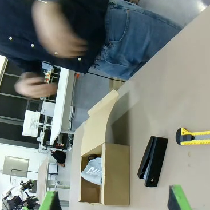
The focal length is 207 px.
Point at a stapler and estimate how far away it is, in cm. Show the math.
Pixel: (153, 160)
Edges: (145, 186), (158, 137)
Size in pixels = √((158 - 145)² + (186 - 137)²) = 51 px
True size ≈ 11.9 cm
Distance = focal length · true size / size in pixels = 207 · 11.9 / 51 = 48.3 cm
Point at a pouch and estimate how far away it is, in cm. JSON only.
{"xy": [93, 170], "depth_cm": 73.0}
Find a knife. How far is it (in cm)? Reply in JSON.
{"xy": [205, 135], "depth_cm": 36.0}
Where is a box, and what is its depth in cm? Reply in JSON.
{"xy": [114, 175], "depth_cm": 58.9}
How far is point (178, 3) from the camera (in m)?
1.580
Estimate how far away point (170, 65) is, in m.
0.497
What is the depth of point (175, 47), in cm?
48.5
